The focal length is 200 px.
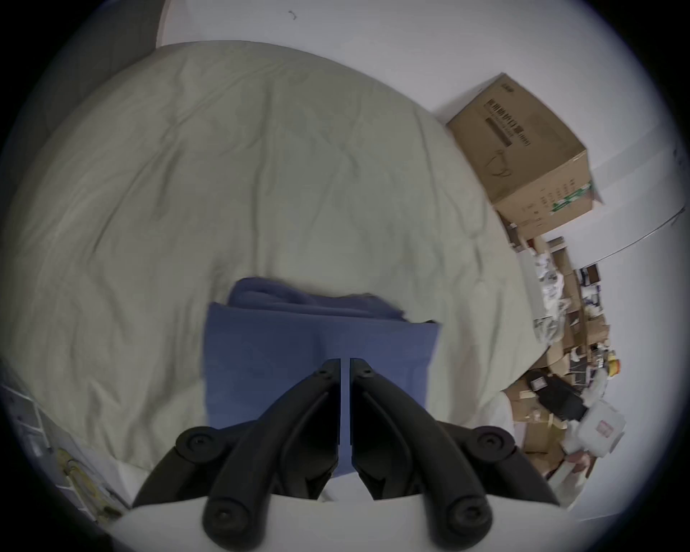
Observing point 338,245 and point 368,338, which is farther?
point 338,245

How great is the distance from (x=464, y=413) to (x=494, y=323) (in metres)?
0.213

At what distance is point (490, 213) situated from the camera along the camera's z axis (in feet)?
1.907

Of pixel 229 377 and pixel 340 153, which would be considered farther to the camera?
pixel 340 153

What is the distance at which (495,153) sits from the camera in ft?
1.980

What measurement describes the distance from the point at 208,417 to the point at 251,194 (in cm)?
23.2

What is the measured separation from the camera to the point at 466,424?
0.251 meters

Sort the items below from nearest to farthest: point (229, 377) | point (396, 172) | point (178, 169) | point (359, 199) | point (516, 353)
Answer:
point (229, 377), point (178, 169), point (359, 199), point (396, 172), point (516, 353)

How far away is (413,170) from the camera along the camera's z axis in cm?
38.9

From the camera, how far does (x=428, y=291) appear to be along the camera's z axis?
11.29 inches

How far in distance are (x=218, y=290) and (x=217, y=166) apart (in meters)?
0.157

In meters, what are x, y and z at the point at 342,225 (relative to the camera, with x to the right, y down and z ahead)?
(-0.003, -0.065, 0.252)

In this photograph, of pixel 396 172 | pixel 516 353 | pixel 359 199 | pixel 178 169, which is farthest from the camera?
pixel 516 353

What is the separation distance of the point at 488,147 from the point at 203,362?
1.096m

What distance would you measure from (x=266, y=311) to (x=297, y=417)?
123 millimetres

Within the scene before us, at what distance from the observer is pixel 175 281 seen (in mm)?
147

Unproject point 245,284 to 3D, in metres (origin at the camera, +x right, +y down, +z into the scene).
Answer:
(-0.092, 0.007, 0.174)

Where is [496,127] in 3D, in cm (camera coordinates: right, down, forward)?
(66.7, -66.2, 57.1)

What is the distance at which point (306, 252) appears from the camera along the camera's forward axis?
0.218 metres

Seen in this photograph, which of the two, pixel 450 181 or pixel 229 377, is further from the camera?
pixel 450 181

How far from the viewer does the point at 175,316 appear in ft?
0.456

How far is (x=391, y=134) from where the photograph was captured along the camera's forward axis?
415 mm

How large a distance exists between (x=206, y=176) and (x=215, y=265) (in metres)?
0.116
